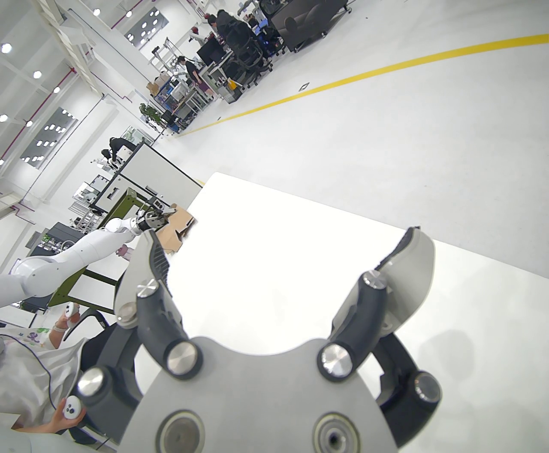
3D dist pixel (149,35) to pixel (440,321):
24 feet.
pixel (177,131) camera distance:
15 feet.
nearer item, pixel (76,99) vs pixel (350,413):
Pixel (350,413).
